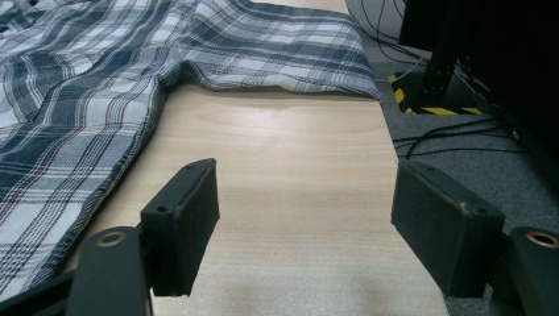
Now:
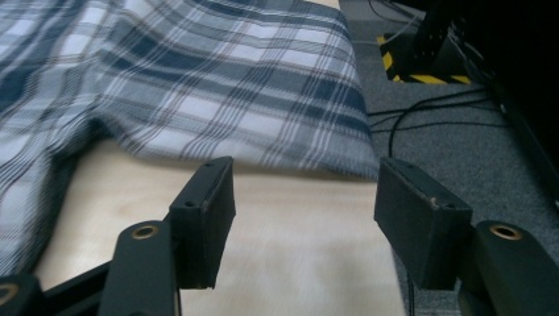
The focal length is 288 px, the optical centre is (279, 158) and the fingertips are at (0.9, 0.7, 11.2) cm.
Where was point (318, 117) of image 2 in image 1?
[335, 68]
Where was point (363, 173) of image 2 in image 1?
[367, 92]
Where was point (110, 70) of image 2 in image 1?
[187, 46]
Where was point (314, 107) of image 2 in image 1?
[332, 63]
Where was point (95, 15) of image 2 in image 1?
[172, 20]
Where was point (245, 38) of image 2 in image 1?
[280, 31]
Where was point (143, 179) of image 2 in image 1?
[213, 102]
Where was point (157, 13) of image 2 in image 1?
[217, 16]
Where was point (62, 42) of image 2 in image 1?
[152, 34]
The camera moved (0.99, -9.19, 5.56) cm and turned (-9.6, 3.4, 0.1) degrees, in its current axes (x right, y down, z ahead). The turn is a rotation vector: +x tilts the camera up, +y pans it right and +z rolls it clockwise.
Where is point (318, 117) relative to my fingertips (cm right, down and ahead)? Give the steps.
Match in image 1: (335, 68)
Lens distortion: small
With the camera's turn undone = (335, 68) rotated by (9.6, -3.4, -0.1) degrees = (320, 13)
Disparity in y = 13 − 117 = -104 px
Pixels from centre = 13 − 158 = -145 px
Depth = (focal length × move down − pixels from centre × move ahead) / disparity = (288 × (-9.19) − (-145) × 5.56) / (-104) = (-2646.72 − (-806.2)) / (-104) = -1840.52 / (-104) = 17.7 cm
Right of the camera = (x − centre x) × depth / focal length = (318 − 279) × 17.7 / 288 = 2.4 cm
Down from the camera = (y − centre y) × depth / focal length = (117 − 158) × 17.7 / 288 = -2.5 cm
From the fingertips = (right, down, depth) − fingertips = (2.4, -2.5, 17.7) − (0.9, 0.7, 11.2) = (1.5, -3.2, 6.5) cm
Between the fingers? no
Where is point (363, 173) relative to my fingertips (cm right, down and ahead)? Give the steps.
Match in image 1: (367, 92)
Lens distortion: small
With the camera's turn undone = (367, 92) rotated by (9.6, -3.4, -0.1) degrees = (353, 40)
Disparity in y = 40 − 173 = -133 px
Pixels from centre = 40 − 158 = -118 px
Depth = (focal length × move down − pixels from centre × move ahead) / disparity = (288 × (-9.19) − (-118) × 5.56) / (-133) = (-2646.72 − (-656.08)) / (-133) = -1990.64 / (-133) = 15.0 cm
Right of the camera = (x − centre x) × depth / focal length = (363 − 279) × 15.0 / 288 = 4.4 cm
Down from the camera = (y − centre y) × depth / focal length = (173 − 158) × 15.0 / 288 = 0.8 cm
From the fingertips = (right, down, depth) − fingertips = (4.4, 0.8, 15.0) − (0.9, 0.7, 11.2) = (3.5, 0.1, 3.8) cm
Between the fingers? no
